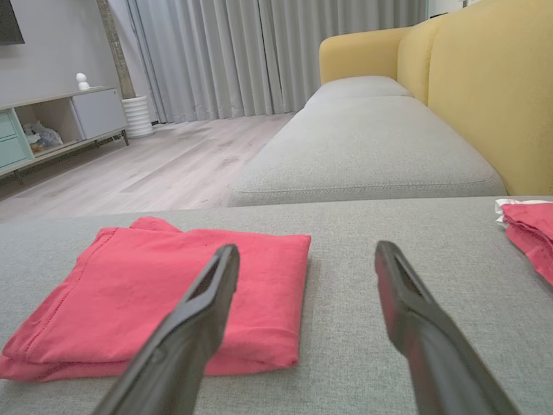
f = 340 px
- Which object lies further away from the lens, point (446,407) or point (283,101)?
(A) point (446,407)
(B) point (283,101)
- (B)
- What depth would a depth sensor at the camera report for point (406,98)?
(A) 137 centimetres
(B) 343 centimetres
(C) 217 centimetres
- (A)
- Compute the depth of point (189,12) in camera coordinates.
(A) 165 centimetres
(B) 77 centimetres
(C) 351 centimetres
(D) 749 centimetres
- (C)
- Has point (184,349) got more than 17 centimetres of space between it and the camera?
(A) No
(B) Yes
- (A)
- depth of point (59,186)
(A) 131 centimetres
(B) 79 centimetres
(C) 48 centimetres
(D) 215 centimetres
- (D)
